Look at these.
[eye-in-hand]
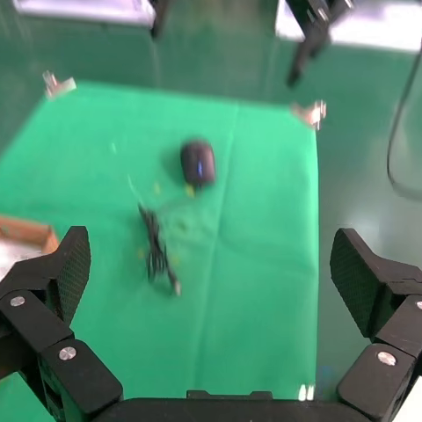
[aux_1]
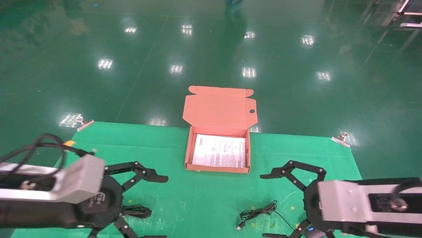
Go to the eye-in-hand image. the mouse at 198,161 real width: 0.05 m
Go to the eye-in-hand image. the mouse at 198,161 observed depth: 0.62 m
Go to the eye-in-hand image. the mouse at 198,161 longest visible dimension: 0.08 m
